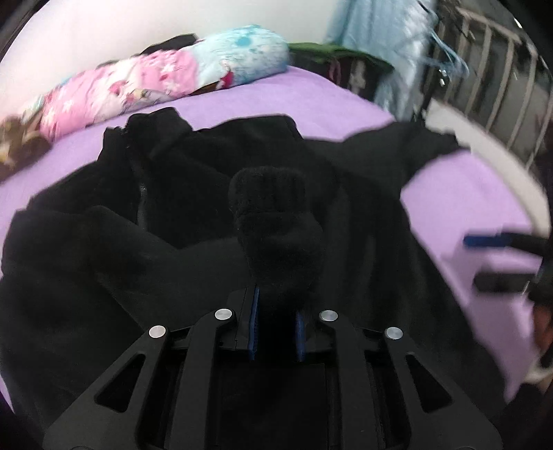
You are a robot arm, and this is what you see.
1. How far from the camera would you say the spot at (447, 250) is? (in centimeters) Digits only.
20.2
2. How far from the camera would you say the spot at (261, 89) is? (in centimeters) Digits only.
55.9
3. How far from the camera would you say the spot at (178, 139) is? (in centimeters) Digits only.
27.5
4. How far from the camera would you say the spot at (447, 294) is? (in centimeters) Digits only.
14.5
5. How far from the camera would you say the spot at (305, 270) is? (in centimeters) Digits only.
9.7
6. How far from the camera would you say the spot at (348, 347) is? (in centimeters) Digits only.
6.5
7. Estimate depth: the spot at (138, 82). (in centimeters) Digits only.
43.5
